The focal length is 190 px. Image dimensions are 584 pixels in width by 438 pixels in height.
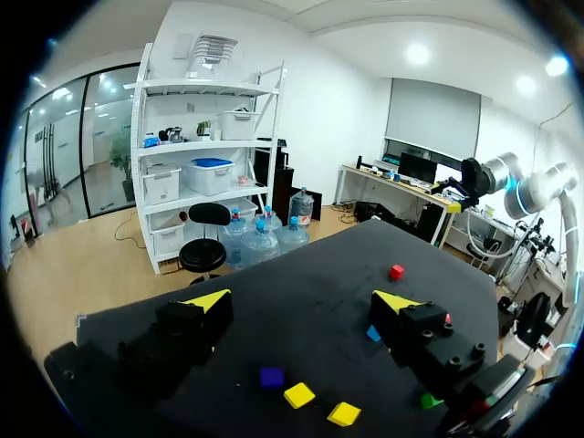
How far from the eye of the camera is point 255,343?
0.913 ft

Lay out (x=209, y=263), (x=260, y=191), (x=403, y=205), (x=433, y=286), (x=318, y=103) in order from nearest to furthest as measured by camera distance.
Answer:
(x=433, y=286), (x=209, y=263), (x=260, y=191), (x=318, y=103), (x=403, y=205)

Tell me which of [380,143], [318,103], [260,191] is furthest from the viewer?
[380,143]

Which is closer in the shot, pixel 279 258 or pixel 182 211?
pixel 279 258

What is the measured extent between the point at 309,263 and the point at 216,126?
4.265 ft

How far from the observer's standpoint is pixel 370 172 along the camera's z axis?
253.0cm

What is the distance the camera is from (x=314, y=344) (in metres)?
0.292

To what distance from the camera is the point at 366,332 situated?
32.1 centimetres

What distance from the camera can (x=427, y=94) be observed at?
2.064 meters

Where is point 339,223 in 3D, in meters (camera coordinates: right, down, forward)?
(0.513, 0.000, 2.482)

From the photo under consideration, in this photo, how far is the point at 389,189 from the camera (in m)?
2.858

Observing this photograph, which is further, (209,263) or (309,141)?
(309,141)

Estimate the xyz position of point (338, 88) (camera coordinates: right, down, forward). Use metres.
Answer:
(0.523, -1.833, 2.125)

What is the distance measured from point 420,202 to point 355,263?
2.678 meters

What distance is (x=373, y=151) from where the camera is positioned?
3.004m

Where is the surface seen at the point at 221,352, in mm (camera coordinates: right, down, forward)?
(-132, 215, 246)

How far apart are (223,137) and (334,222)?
173.0cm

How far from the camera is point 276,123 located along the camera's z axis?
4.592 feet

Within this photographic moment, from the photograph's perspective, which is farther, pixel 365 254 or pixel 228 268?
pixel 228 268

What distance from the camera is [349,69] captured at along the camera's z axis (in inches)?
80.97

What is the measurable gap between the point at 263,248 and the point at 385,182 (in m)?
1.905

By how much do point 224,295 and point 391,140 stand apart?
3535mm

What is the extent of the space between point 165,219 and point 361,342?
4.965 ft
